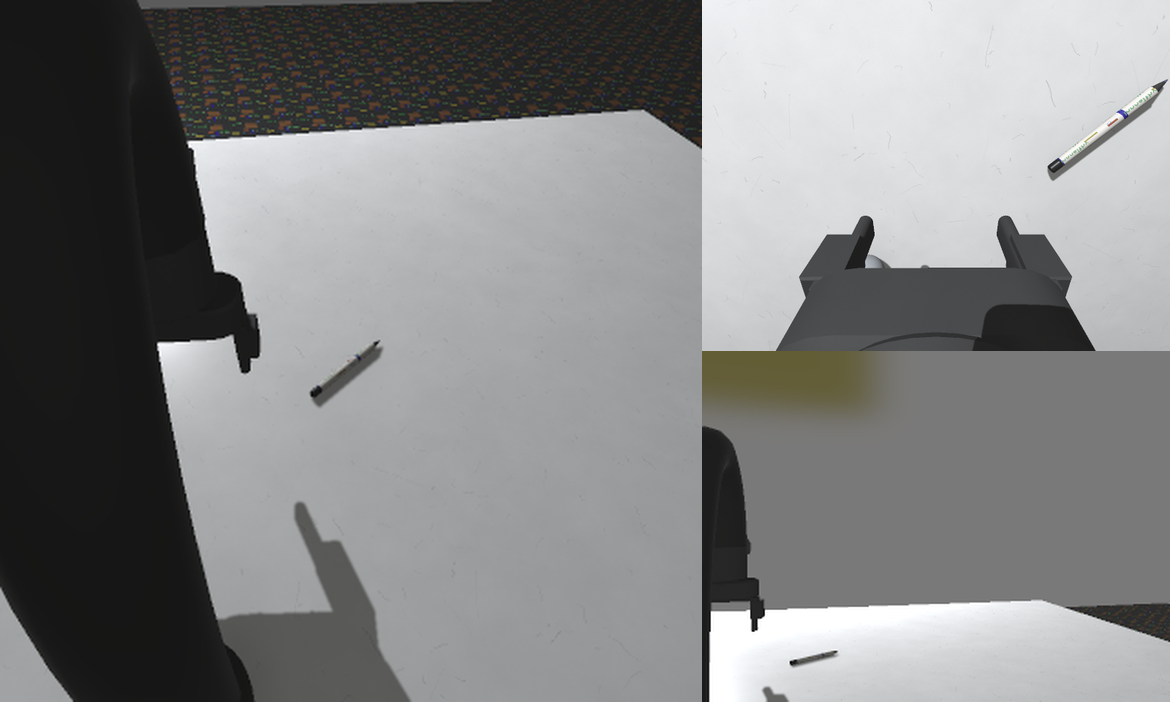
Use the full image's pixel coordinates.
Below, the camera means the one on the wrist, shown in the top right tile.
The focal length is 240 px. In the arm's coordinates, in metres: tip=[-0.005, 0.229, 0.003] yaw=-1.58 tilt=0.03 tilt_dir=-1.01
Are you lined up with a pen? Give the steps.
Pen: pixel (1107, 126)
Where the gripper would land: (933, 184)
Error right in the picture ≈ 0.144 m
Error up in the picture ≈ 0.056 m
Picture right, in the arm's axes = (cos(yaw), sin(yaw)) = (cos(-1.58), sin(-1.58)) = (-0.009, -1.000)
Picture up, in the arm's axes = (-sin(yaw), cos(yaw)) = (1.000, -0.009)
Move = error right * picture right + error up * picture up = 0.144 * (-0.009, -1.000) + 0.056 * (1.000, -0.009) = (0.055, -0.145) m
Target = tip + move = (-0.005, 0.229) + (0.055, -0.145) = (0.050, 0.084) m
Length of the move = sqrt(0.055^2 + (-0.145)^2) = 0.155 m
Lined up (within 0.02 m)? 0.155 >= 0.02, so no
